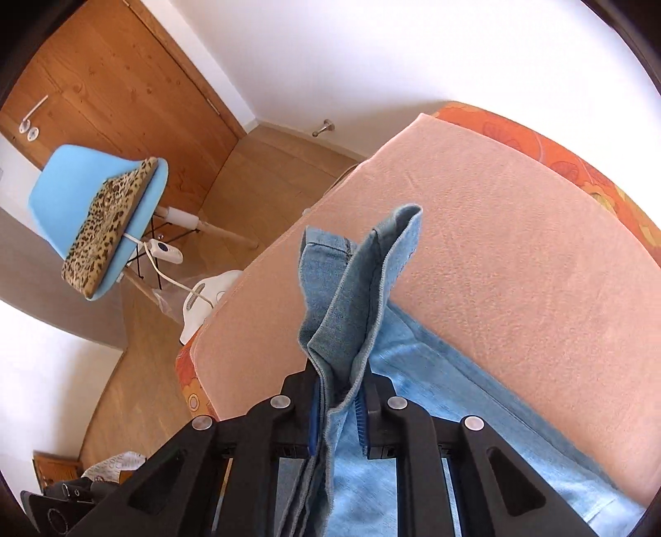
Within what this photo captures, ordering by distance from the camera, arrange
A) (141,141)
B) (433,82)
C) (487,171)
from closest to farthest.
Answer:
1. (487,171)
2. (433,82)
3. (141,141)

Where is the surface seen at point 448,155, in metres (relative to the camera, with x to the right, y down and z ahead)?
(0.147, -0.168, 0.271)

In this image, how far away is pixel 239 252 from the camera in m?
0.856

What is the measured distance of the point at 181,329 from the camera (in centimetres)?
84.1

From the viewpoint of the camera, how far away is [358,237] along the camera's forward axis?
275mm

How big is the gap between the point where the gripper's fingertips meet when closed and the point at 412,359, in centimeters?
9.8

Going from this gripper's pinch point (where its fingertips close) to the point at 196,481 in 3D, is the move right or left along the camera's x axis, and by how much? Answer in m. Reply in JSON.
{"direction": "left", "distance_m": 0.035}

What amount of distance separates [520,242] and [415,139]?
203 millimetres

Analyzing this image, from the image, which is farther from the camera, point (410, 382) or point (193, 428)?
point (410, 382)

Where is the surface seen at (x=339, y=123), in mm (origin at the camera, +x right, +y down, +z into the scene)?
(17, -530, 708)

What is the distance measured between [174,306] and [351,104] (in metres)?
0.718

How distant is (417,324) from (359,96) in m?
0.596

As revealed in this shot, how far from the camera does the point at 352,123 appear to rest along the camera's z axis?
2.152ft

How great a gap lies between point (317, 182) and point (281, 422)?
34.75 inches

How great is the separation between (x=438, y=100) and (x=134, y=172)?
73.8 cm

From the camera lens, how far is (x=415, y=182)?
27.2 cm

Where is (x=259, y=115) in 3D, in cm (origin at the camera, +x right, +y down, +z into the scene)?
(-41.1, -93.8, 112.4)

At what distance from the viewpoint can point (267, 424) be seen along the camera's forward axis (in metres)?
0.065

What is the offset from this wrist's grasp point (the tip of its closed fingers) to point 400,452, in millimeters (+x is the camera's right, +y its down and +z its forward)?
(18, 11, -70)

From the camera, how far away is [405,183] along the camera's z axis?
278 mm

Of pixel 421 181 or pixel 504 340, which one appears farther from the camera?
pixel 421 181

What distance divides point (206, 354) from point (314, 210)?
23.1cm

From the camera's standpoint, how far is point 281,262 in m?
0.299

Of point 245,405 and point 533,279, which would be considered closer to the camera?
point 533,279

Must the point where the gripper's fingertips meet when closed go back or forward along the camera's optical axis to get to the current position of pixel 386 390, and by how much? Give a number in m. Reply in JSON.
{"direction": "back", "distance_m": 0.045}

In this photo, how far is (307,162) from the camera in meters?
0.920

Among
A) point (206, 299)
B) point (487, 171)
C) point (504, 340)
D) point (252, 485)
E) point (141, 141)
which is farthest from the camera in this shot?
point (141, 141)
